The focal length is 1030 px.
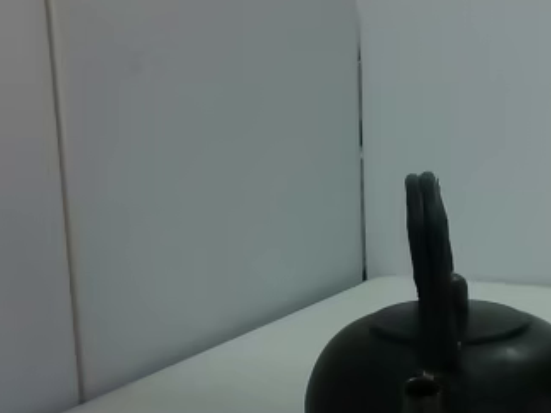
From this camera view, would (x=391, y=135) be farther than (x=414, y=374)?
Yes

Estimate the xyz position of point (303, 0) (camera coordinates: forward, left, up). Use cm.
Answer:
(87.0, -2.3, 16.9)

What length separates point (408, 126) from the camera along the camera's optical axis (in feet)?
3.12

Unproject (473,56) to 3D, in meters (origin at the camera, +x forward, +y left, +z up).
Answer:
(0.911, -0.172, 0.129)

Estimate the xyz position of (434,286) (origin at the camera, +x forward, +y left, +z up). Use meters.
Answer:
(0.432, -0.067, -0.033)

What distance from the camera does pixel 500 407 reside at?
42.2cm

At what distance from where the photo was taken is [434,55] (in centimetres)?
92.9

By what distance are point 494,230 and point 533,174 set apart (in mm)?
62

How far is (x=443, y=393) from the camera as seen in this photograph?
381mm

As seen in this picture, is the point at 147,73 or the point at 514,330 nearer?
the point at 514,330

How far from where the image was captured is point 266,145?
2.733 ft

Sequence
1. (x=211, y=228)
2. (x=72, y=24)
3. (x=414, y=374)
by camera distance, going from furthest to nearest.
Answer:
(x=211, y=228), (x=72, y=24), (x=414, y=374)

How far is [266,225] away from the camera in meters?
0.84

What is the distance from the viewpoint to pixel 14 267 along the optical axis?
0.61 meters

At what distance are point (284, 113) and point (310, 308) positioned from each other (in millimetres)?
168

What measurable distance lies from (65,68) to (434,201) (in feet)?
0.94

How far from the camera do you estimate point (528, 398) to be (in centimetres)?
42.8

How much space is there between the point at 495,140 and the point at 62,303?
1.437 feet

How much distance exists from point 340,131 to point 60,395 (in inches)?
15.47

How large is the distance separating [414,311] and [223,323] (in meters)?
0.33

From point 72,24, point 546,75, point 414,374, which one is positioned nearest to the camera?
point 414,374

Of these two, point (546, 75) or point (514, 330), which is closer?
point (514, 330)

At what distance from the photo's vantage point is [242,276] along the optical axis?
812 mm
